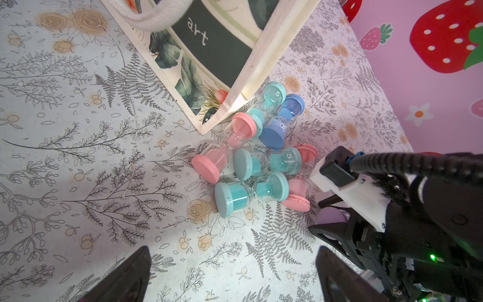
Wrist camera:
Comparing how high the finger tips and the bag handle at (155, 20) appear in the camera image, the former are lower.
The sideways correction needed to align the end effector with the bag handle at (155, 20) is 64 millimetres left.
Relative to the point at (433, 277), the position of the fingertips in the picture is higher.
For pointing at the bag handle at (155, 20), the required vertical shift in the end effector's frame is up.
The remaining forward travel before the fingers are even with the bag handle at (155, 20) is 104 millimetres.
